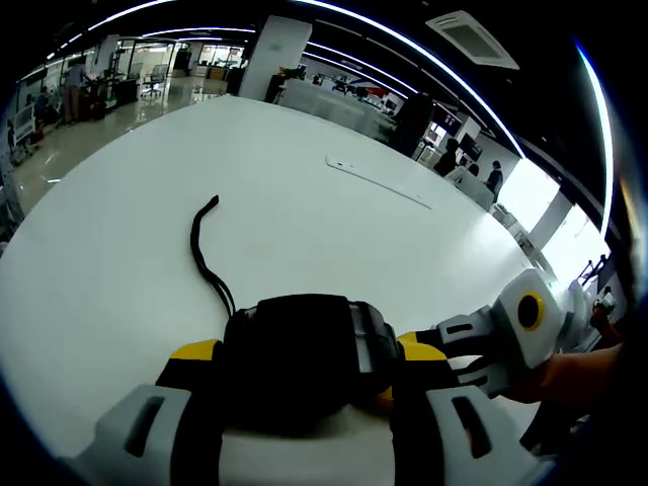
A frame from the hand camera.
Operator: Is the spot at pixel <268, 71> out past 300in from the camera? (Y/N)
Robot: N
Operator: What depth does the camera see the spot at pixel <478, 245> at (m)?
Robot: ~0.492m
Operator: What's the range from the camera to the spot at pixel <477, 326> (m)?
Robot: ~0.134m
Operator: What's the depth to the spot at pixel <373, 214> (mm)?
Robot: ~333mm
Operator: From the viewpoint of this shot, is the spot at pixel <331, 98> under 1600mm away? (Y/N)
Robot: Y
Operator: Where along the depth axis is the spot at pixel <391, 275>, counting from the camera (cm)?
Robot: ~24.1cm
